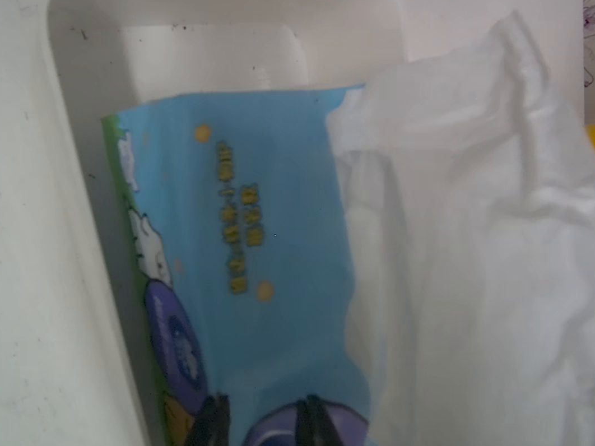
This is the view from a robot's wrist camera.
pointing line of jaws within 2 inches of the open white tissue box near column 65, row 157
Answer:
no
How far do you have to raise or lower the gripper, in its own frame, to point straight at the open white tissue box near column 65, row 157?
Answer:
1.6 inches up
